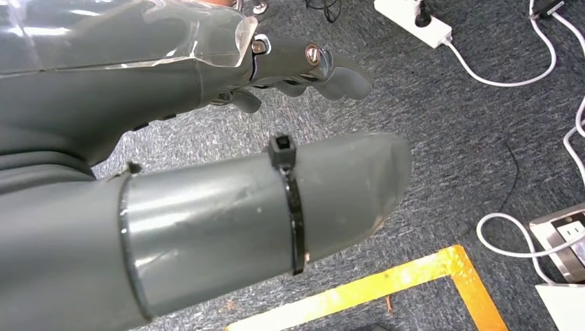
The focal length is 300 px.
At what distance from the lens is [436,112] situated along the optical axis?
637 mm

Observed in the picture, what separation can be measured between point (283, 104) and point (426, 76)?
35.0 centimetres

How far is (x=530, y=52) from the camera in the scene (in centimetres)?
61.5

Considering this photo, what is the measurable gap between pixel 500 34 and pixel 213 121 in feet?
2.394

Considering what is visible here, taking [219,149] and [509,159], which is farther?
[219,149]

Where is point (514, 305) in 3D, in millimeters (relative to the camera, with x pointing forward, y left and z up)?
(482, -362, -234)

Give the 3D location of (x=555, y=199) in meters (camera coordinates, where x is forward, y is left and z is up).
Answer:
(0.512, -0.456, -0.063)

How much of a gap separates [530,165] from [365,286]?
380mm

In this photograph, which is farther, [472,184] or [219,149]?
[219,149]

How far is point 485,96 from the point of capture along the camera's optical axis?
0.615 meters

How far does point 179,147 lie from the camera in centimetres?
85.0

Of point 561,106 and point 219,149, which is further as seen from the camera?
point 219,149

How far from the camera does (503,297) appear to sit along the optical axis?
490mm

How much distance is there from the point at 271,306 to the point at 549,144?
617 millimetres

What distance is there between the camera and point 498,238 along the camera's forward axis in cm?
51.9

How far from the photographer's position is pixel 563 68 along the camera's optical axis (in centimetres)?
58.2

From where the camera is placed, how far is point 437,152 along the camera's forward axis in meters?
0.606

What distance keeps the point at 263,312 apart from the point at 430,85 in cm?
61.0

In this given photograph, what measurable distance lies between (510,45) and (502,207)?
1.175ft

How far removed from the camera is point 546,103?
0.571m

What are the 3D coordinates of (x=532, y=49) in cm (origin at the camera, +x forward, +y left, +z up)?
(61.6, -50.0, 23.7)
